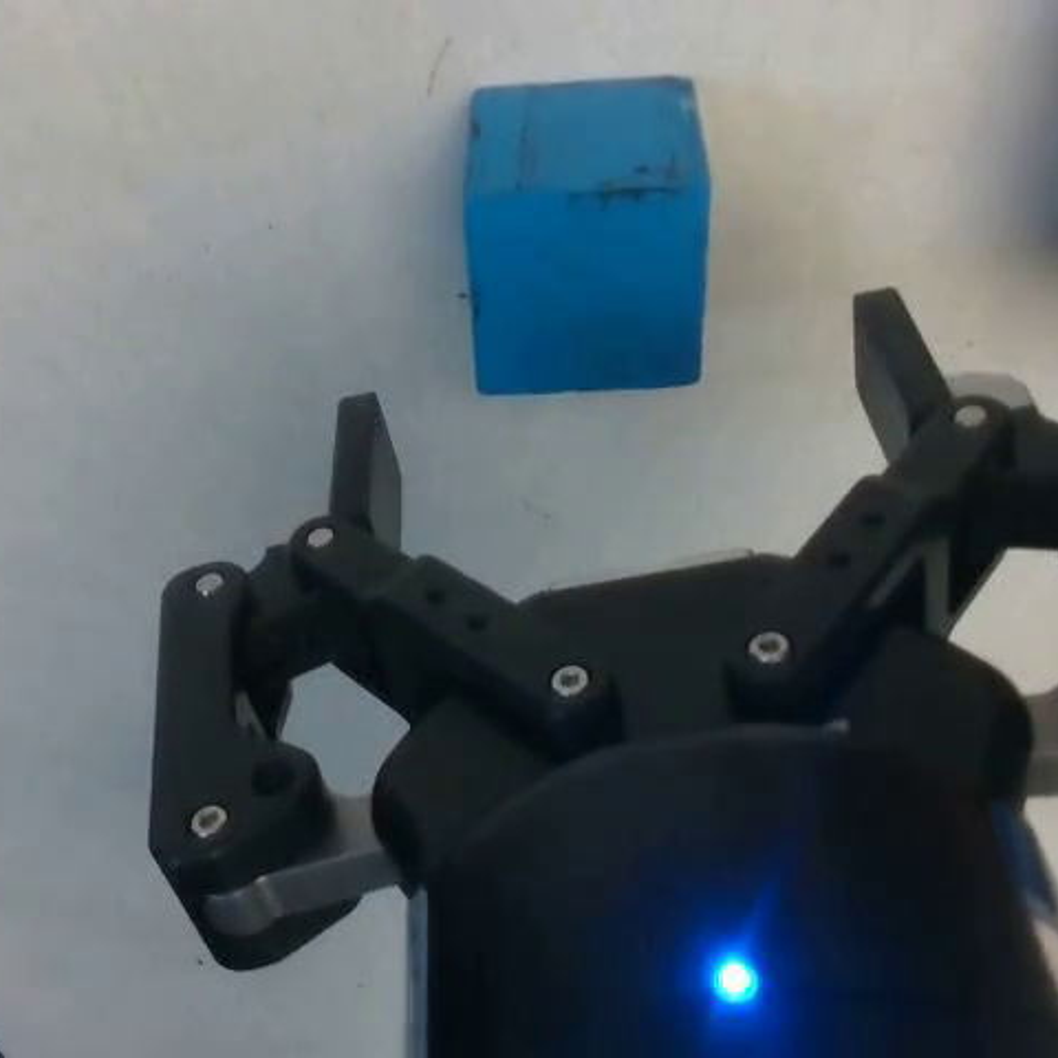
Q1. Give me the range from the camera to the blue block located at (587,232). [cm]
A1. 27.0 centimetres

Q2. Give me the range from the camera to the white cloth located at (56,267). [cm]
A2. 34.2 centimetres

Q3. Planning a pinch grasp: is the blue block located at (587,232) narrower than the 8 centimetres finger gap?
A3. Yes

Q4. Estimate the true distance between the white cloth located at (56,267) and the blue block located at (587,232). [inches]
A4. 5.7 inches

